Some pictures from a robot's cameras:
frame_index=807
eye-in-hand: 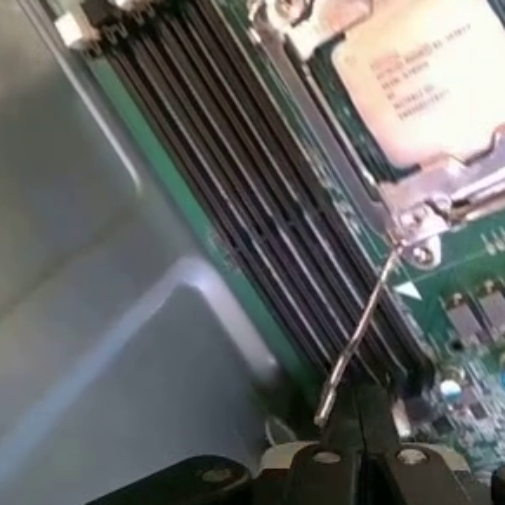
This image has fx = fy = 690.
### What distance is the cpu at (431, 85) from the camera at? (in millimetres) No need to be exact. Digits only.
177

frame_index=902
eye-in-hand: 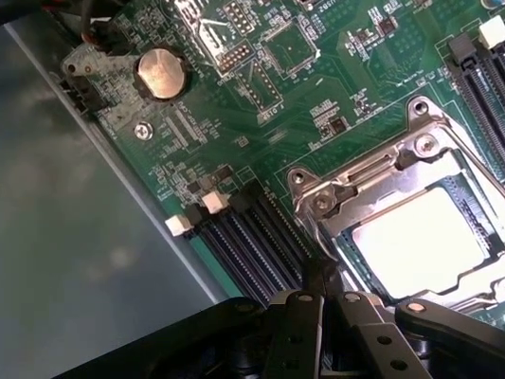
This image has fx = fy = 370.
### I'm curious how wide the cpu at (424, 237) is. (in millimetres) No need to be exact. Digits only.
42

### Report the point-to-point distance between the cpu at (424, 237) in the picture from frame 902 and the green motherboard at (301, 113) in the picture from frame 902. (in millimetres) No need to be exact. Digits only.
70

